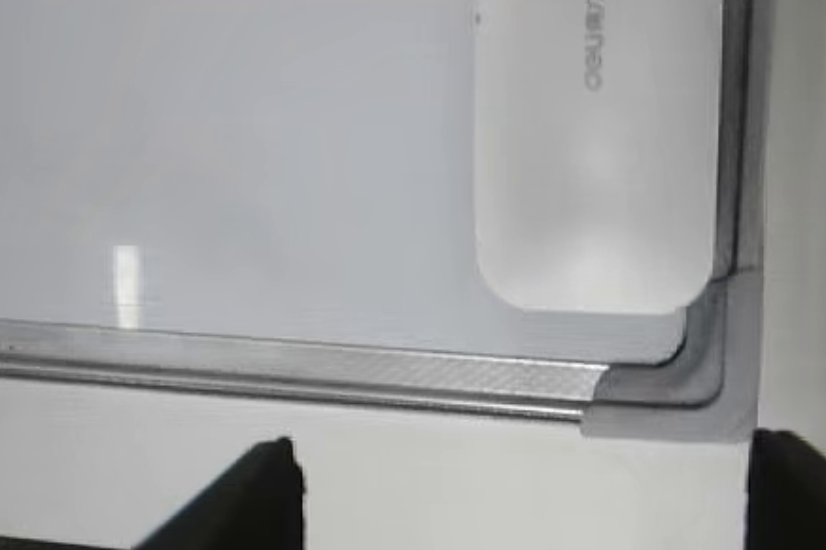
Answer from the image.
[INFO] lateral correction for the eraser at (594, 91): right
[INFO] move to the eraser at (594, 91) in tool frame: right: 2.1 cm / up: 2.6 cm / forward: 13.0 cm
